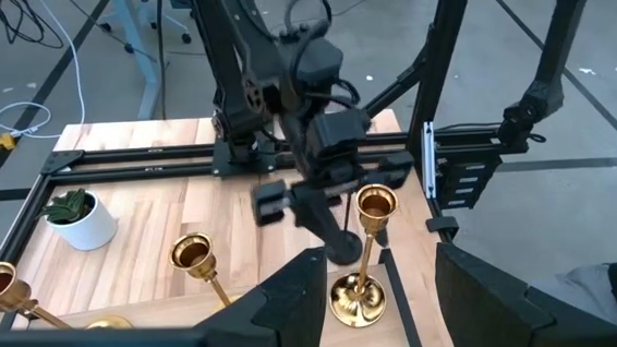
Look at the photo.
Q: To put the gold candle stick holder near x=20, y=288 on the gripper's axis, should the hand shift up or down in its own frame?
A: Down.
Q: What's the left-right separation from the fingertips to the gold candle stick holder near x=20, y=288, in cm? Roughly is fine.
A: Left by 26 cm.
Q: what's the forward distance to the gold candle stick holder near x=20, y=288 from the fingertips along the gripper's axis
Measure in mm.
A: 128 mm.
